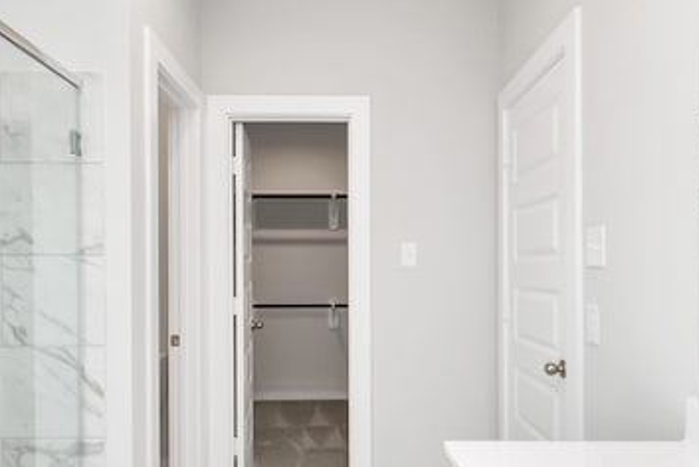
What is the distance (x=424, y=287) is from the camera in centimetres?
310

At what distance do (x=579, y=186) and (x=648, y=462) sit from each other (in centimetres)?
102

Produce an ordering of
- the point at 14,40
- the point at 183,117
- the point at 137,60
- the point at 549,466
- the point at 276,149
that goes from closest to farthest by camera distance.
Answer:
the point at 549,466 → the point at 14,40 → the point at 137,60 → the point at 183,117 → the point at 276,149

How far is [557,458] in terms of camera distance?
1.34 meters

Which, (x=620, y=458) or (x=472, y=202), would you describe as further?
(x=472, y=202)

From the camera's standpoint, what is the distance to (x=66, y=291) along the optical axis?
76.9 inches

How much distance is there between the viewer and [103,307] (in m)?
1.99

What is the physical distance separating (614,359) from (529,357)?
2.54 feet

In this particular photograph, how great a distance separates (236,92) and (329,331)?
3.32m

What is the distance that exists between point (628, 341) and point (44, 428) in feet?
5.72

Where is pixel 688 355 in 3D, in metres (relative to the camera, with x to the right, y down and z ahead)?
(0.79, 0.29, 1.51)

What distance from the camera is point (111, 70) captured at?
205 centimetres

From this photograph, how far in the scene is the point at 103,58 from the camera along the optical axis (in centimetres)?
205

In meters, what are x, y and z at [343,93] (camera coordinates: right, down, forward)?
(-0.04, -0.66, 3.12)

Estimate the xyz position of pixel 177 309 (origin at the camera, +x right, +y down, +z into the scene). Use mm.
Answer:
(-809, 361, 2893)

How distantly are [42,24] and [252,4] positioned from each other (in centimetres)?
126

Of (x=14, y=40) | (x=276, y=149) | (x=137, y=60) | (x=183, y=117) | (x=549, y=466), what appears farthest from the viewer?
(x=276, y=149)

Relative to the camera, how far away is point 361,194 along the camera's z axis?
3.09m

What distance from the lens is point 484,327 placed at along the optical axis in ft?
10.1

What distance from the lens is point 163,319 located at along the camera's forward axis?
3.81 meters

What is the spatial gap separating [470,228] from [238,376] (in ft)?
4.50

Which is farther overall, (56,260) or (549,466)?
(56,260)

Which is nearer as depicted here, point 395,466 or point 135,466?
point 135,466
